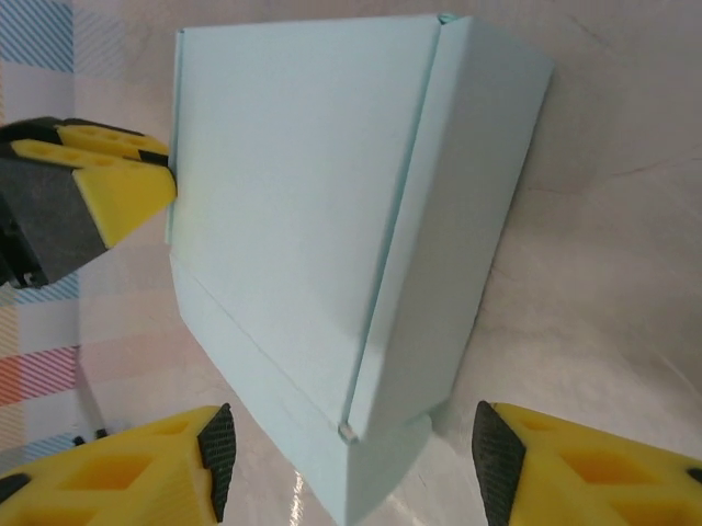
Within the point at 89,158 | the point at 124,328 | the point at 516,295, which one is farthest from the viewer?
the point at 124,328

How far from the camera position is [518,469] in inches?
2.73

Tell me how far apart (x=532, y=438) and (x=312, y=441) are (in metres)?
0.075

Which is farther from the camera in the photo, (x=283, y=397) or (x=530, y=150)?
(x=283, y=397)

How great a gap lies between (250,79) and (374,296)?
0.086 meters

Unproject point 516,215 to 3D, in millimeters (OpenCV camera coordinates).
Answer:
(47, -14, 119)

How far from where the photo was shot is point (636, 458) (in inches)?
2.54

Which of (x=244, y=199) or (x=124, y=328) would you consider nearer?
(x=244, y=199)

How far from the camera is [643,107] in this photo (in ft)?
0.312

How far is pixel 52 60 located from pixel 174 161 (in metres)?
0.568

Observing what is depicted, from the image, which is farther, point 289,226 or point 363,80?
point 289,226

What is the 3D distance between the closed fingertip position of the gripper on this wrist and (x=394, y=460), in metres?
0.048

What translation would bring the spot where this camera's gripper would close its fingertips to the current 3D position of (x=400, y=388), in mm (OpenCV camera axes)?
(13, -3, 19)

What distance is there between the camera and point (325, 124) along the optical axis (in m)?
0.111

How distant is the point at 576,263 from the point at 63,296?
0.785m

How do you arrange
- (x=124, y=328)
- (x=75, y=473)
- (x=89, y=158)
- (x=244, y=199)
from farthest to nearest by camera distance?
(x=124, y=328) > (x=89, y=158) > (x=244, y=199) > (x=75, y=473)

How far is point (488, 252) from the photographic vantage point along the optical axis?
12.0 centimetres

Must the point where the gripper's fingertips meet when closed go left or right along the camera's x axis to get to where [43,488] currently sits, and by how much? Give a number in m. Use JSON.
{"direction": "left", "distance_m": 0.043}

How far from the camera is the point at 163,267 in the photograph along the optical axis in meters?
0.346

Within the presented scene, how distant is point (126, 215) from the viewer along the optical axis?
0.186 meters

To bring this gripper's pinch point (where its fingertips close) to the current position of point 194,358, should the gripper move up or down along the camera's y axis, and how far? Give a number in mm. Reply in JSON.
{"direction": "down", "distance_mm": 33}

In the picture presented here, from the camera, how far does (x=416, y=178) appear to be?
91 mm

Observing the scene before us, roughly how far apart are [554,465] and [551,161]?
7.8 cm

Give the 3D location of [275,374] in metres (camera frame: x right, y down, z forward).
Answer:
(-0.023, 0.036, 0.141)

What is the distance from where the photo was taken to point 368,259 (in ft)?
0.333

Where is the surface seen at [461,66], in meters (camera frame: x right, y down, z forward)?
(0.023, -0.039, 0.084)

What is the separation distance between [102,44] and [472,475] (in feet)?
1.705
